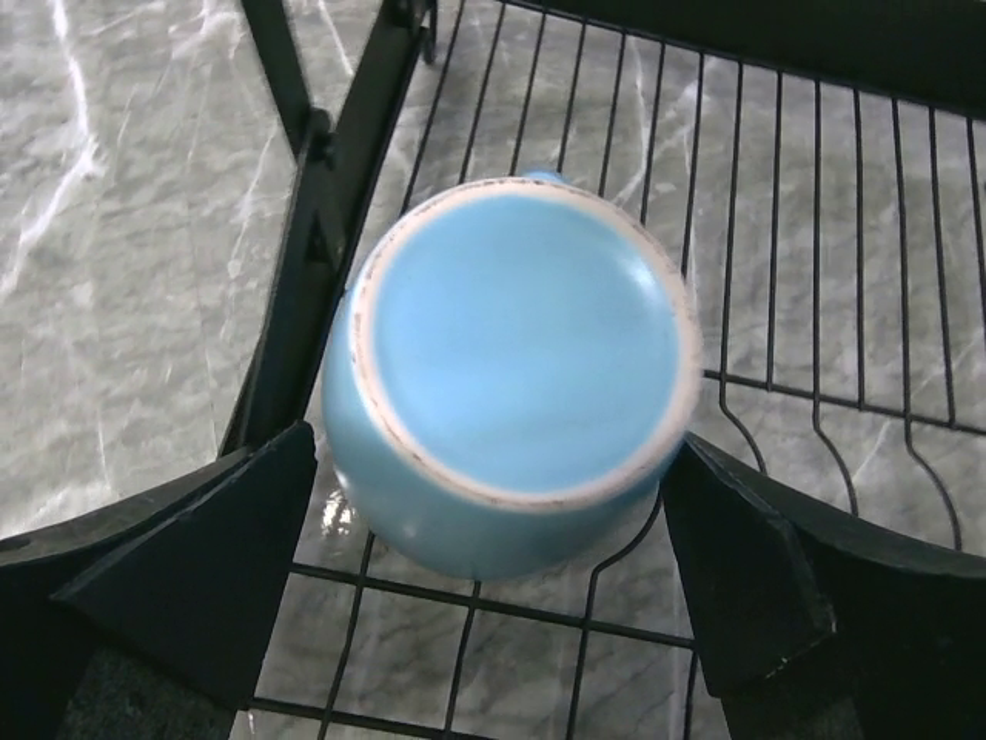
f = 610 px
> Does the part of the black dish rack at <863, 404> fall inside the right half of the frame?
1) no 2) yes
2
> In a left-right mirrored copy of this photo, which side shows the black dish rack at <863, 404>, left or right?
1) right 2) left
2
